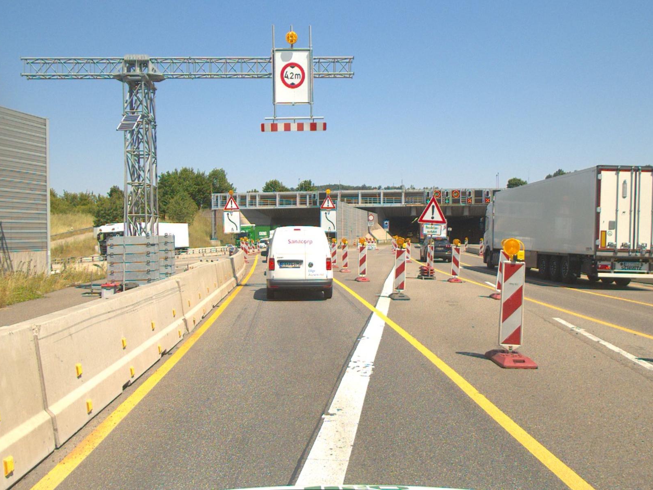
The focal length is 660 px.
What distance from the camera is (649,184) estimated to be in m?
21.6

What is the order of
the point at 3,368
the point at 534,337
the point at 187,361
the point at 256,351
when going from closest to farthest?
the point at 3,368
the point at 187,361
the point at 256,351
the point at 534,337

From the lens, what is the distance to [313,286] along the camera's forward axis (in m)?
16.3

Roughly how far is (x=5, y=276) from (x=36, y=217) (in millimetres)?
5369

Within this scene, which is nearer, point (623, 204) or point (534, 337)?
point (534, 337)

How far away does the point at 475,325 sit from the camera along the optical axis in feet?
39.7

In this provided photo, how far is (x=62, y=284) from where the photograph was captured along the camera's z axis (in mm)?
21204

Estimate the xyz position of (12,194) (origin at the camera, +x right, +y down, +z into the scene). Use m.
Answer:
(-10.71, -1.64, 22.40)

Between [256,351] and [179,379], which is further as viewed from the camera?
[256,351]

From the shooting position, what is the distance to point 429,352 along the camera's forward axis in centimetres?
908

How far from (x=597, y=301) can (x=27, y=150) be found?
19187mm

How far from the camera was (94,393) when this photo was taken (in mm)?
5734

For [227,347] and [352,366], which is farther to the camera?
[227,347]

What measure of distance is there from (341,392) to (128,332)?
8.15 feet

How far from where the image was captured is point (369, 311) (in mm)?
14074

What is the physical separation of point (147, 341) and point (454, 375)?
12.2 feet

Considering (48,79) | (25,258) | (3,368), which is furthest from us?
(25,258)

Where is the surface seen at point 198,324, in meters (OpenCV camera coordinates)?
(-2.32, 1.38, 11.98)

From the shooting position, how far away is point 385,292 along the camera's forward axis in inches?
739

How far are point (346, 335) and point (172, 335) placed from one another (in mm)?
2839

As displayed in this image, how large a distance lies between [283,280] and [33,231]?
39.0ft

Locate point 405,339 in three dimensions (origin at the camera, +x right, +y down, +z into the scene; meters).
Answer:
(1.22, 1.39, 10.24)

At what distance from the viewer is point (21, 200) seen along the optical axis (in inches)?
899
